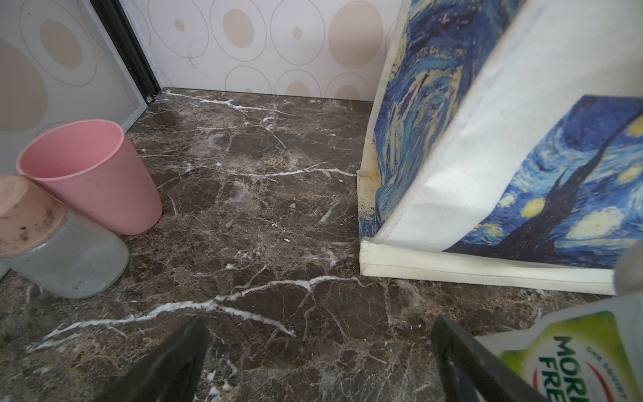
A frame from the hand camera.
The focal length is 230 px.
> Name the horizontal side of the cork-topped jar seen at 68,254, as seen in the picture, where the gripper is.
Right
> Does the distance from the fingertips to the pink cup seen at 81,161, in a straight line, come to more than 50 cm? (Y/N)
N
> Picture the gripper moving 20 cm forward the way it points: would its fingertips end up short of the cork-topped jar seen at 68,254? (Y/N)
N
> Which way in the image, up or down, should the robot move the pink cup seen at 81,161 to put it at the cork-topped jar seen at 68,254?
Down
